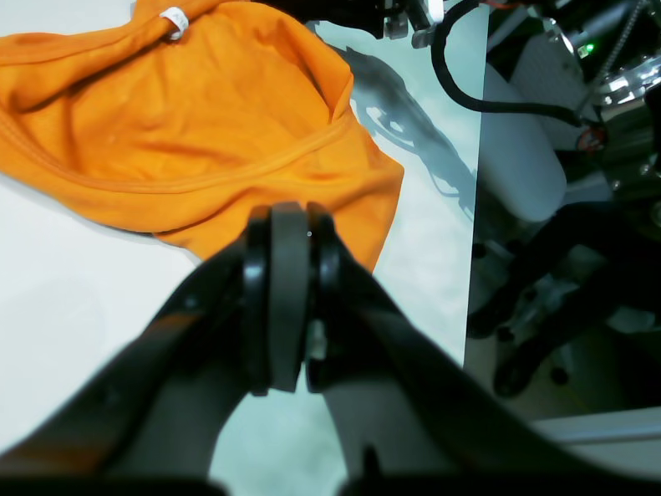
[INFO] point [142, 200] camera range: 0.206 m.
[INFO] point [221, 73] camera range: 0.270 m.
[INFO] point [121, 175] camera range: 0.215 m.
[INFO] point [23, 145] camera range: 0.179 m.
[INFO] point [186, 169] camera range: 0.238 m.
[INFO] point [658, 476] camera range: 0.254 m.
